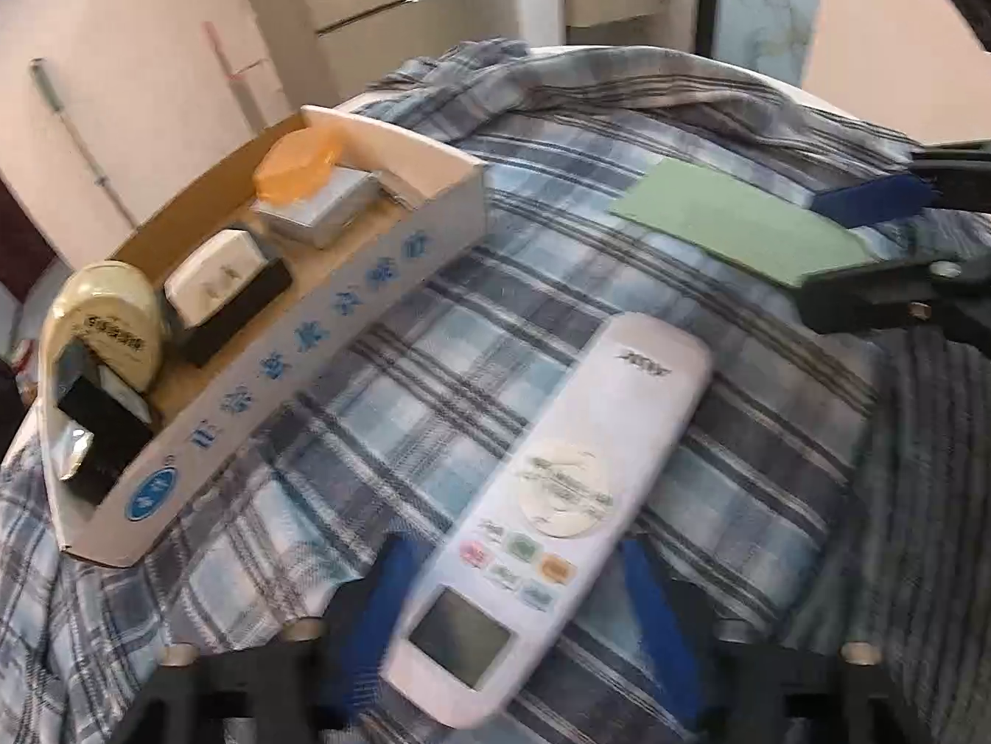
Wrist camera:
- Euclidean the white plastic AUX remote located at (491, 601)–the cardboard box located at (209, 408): 11.8 cm
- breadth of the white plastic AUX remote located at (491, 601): 4.0 cm
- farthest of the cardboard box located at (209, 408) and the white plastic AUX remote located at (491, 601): the cardboard box
